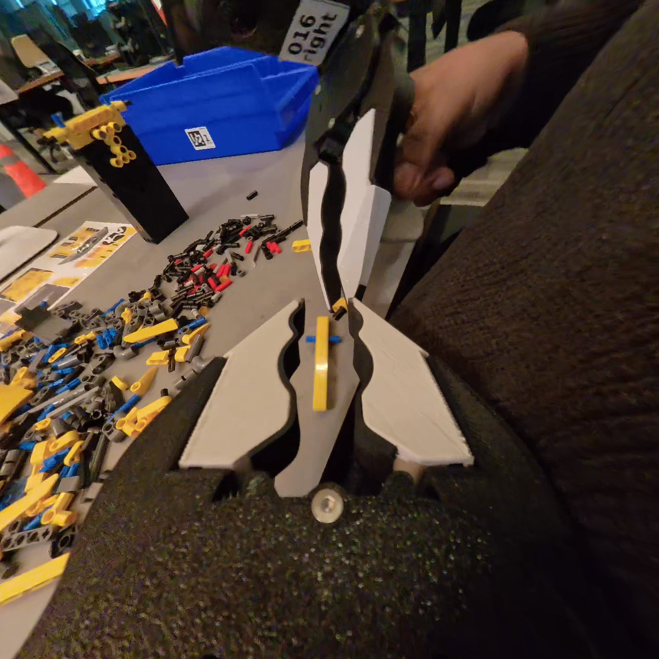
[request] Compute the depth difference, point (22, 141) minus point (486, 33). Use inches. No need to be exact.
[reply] 57 inches
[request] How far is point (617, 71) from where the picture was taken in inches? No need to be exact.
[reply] 4 inches
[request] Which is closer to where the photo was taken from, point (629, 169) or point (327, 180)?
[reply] point (629, 169)
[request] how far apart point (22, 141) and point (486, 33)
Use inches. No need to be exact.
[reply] 172 inches
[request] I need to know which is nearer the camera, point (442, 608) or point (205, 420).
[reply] point (442, 608)
